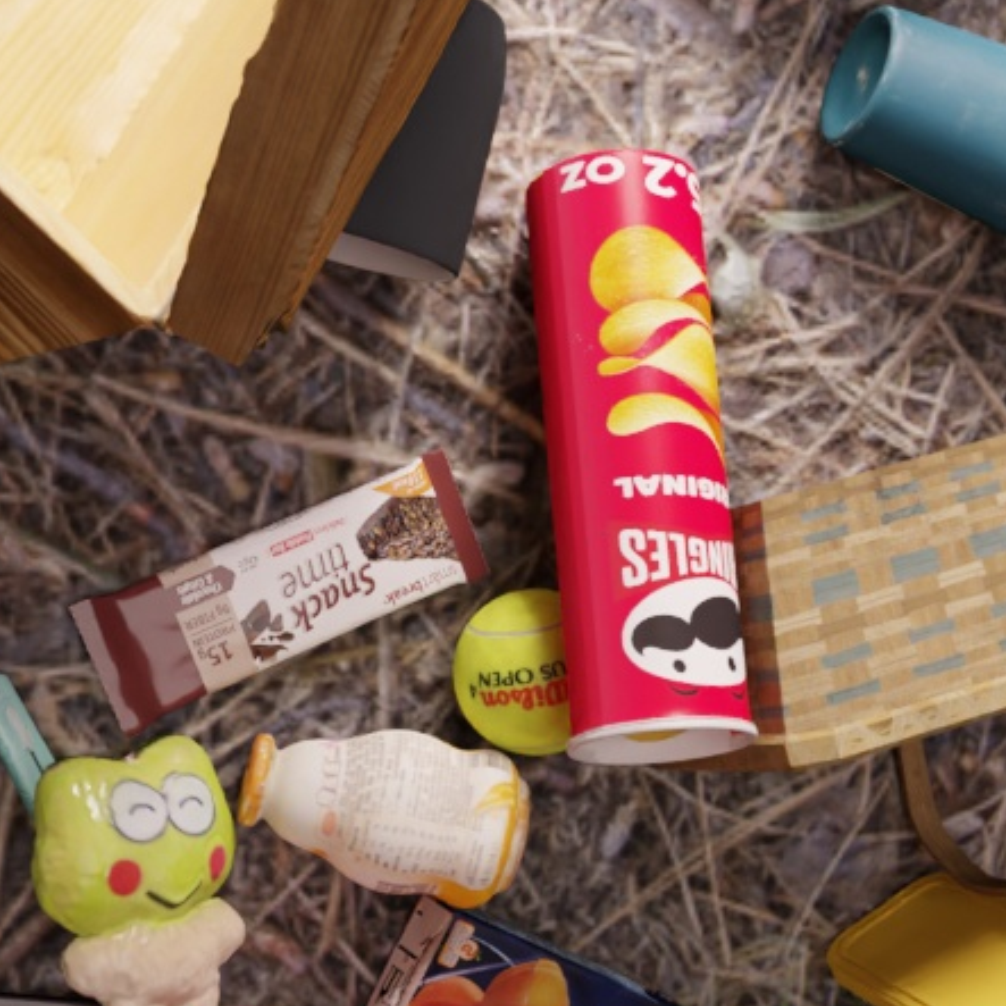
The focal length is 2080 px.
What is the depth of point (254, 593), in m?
0.80
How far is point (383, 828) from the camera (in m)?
0.77
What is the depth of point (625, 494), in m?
0.74
